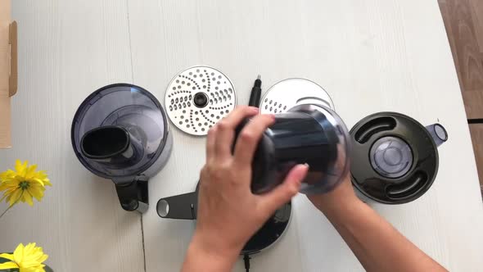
Measured across, the black lid with handle at (394,156) comes to 0.6 feet.
The span of the perforated grating disc at (199,99) from edge to edge is 0.5 feet.
From where the picture was taken, the perforated grating disc at (199,99) is about 4.2 feet away.
From the viewpoint of this photo, the black lid with handle at (394,156) is 3.8 feet away.
